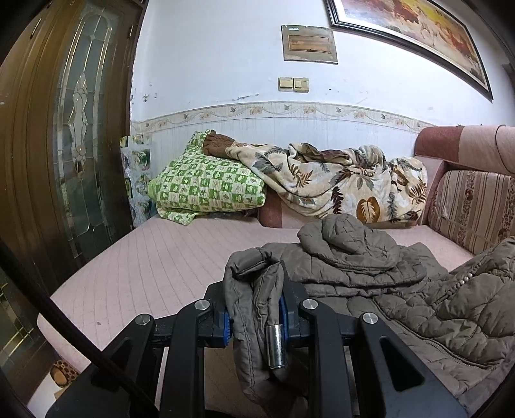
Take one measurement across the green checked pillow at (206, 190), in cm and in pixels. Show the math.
True size: about 36.9 cm
Edges: (175, 221), (237, 161)
Size in the image = sqrt((237 - 175)^2 + (221 - 161)^2) = 86 px
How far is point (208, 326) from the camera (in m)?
0.068
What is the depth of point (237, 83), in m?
0.964
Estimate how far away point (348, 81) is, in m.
0.881
